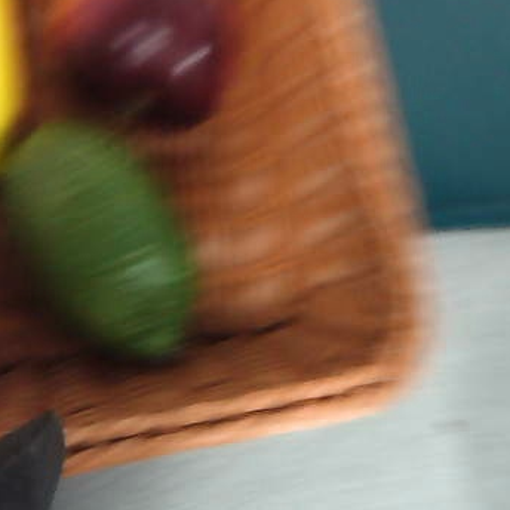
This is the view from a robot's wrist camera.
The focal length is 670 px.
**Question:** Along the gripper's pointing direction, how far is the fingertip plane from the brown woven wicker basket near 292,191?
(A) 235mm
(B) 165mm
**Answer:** B

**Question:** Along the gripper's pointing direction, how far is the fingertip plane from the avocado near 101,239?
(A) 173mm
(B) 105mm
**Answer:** B

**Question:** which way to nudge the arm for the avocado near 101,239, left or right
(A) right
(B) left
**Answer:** B

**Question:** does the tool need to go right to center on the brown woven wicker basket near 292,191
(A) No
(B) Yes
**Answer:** A

